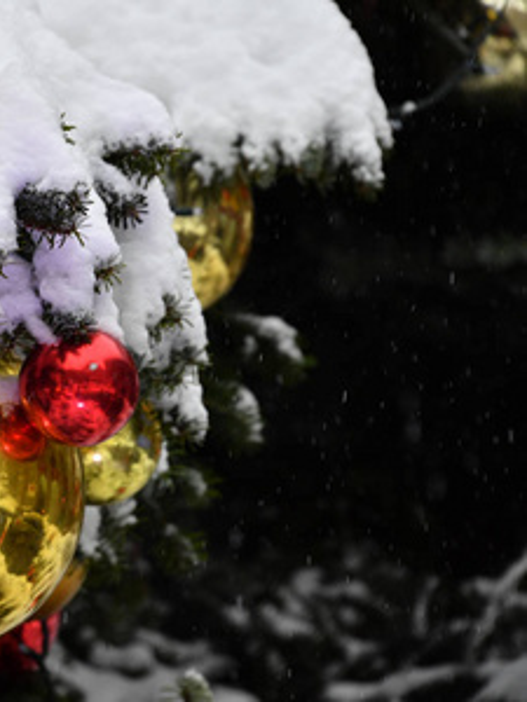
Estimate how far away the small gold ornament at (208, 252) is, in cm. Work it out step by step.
Endpoints: (211, 193), (211, 307)
Physical span ≈ 9.0 cm
Apparent span = 307 - 193 = 114 px
Focal length ≈ 3840 px
Distance from the camera = focal length * physical span / apparent span = 3840 * 9.0 / 114 = 303.2 cm
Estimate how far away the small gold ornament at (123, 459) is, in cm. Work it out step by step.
Endpoints: (84, 493), (162, 428)
Physical span ≈ 7.6 cm
Apparent span = sqrt((162 - 84)^2 + (493 - 428)^2) = 102 px
Distance from the camera = focal length * physical span / apparent span = 3840 * 7.6 / 102 = 286.1 cm
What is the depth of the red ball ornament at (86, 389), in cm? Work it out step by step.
Endpoints: (19, 389), (139, 389)
Physical span ≈ 8.4 cm
Apparent span = 139 - 19 = 120 px
Distance from the camera = focal length * physical span / apparent span = 3840 * 8.4 / 120 = 268.8 cm
